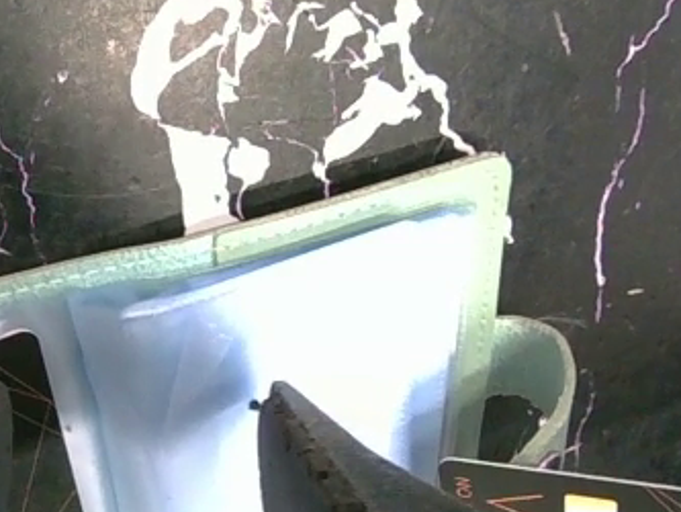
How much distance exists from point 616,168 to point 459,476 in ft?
0.23

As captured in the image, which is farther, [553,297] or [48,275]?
[553,297]

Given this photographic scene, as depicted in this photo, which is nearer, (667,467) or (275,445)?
(275,445)

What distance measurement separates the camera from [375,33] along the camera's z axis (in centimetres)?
15.2

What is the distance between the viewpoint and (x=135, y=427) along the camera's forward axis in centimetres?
15.2

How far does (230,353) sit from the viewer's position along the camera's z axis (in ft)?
0.51

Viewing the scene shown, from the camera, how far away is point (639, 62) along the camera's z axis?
0.605 feet

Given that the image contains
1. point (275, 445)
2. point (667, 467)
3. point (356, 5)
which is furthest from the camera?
point (667, 467)

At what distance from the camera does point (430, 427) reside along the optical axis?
18.9cm

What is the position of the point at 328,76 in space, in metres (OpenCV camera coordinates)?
(-0.003, -0.030, 0.151)

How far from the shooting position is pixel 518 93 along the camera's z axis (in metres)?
0.17

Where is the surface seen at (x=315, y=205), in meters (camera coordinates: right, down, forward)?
(-0.005, -0.009, 0.158)

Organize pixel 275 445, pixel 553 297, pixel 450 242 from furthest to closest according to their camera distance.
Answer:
pixel 553 297 > pixel 450 242 > pixel 275 445

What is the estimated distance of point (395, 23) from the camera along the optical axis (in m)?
0.15

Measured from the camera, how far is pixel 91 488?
0.16m

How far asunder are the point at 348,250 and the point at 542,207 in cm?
5.0

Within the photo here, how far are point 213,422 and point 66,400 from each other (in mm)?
28

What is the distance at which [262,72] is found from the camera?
0.14m

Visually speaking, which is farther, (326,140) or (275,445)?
(326,140)

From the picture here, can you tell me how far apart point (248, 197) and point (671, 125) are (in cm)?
9.4

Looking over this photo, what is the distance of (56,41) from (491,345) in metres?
0.11

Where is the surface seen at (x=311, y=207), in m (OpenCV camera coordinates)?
(-0.006, -0.008, 0.158)

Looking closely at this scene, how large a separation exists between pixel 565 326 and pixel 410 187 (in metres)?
0.06
